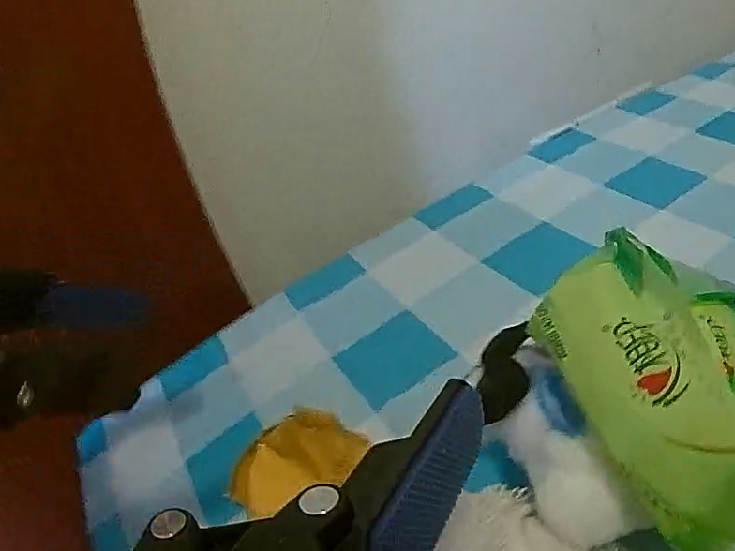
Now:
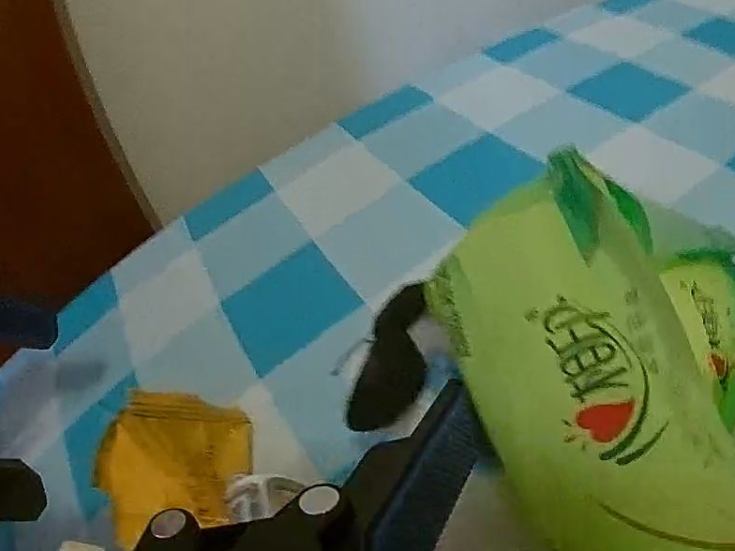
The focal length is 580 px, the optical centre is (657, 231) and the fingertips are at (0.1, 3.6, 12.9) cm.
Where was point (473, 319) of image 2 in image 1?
[566, 333]
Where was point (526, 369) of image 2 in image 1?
[604, 359]
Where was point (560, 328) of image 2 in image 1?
[624, 334]
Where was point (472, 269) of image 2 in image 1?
[561, 305]
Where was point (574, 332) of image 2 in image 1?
[633, 335]
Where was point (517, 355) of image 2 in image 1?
[597, 352]
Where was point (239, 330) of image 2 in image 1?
[351, 376]
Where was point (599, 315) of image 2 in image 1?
[648, 325]
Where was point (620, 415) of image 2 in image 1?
[663, 378]
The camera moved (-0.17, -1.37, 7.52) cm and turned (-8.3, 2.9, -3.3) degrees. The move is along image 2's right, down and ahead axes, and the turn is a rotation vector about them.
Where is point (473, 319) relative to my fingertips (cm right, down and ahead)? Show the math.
Same point in image 1: (566, 333)
Lens distortion: small
Without the rotation = (566, 333) rotated by (8.3, -2.9, 3.3) degrees = (534, 242)
Shift in y = 242 - 319 = -77 px
Pixels from centre = 242 - 231 = 11 px
Depth = (focal length × move down - pixels from centre × move ahead) / shift = (580 × (-1.37) - 11 × 7.52) / (-77) = (-794.6 - 82.72) / (-77) = -877.32 / (-77) = 11.4 cm
Right of the camera ≈ -3.8 cm
Down from the camera ≈ 1.8 cm
Offset = (right, down, depth) - fingertips = (-3.8, 1.8, 11.4) - (0.1, 3.6, 12.9) = (-3.9, -1.8, -1.5) cm
If I closed now, would that point be between the fingertips? no
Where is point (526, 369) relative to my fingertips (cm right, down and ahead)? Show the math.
Same point in image 1: (604, 359)
Lens distortion: small
Without the rotation = (604, 359) rotated by (8.3, -2.9, 3.3) degrees = (571, 270)
Shift in y = 270 - 369 = -99 px
Pixels from centre = 270 - 231 = 39 px
Depth = (focal length × move down - pixels from centre × move ahead) / shift = (580 × (-1.37) - 39 × 7.52) / (-99) = (-794.6 - 293.28) / (-99) = -1087.88 / (-99) = 11.0 cm
Right of the camera = (x - centre x) × depth / focal length = (526 - 657) × 11.0 / 580 = -2.5 cm
Down from the camera = (y - centre y) × depth / focal length = (369 - 231) × 11.0 / 580 = 2.6 cm
Offset = (right, down, depth) - fingertips = (-2.5, 2.6, 11.0) - (0.1, 3.6, 12.9) = (-2.6, -1.0, -1.9) cm
If I closed now, would that point be between the fingertips? maybe
